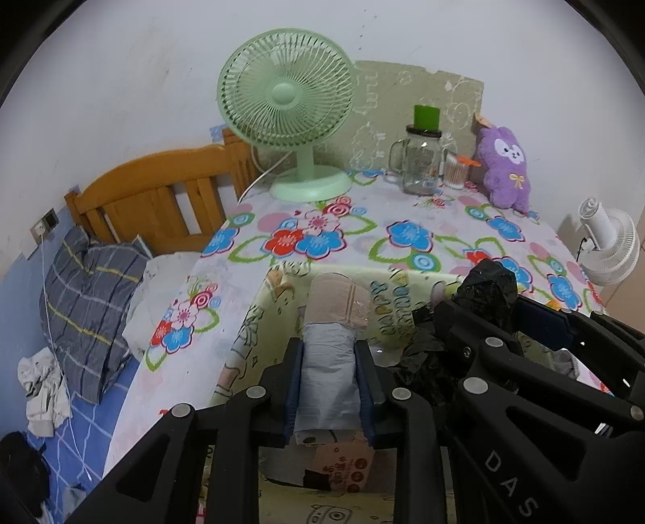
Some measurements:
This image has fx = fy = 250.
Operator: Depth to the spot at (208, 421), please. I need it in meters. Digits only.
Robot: 0.065
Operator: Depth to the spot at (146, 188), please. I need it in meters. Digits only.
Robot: 0.587
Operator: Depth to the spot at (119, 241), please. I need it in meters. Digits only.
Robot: 0.747
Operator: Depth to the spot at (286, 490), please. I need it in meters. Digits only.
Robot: 0.115
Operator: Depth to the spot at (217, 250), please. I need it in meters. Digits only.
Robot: 0.361
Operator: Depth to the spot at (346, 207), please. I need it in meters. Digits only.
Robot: 0.429
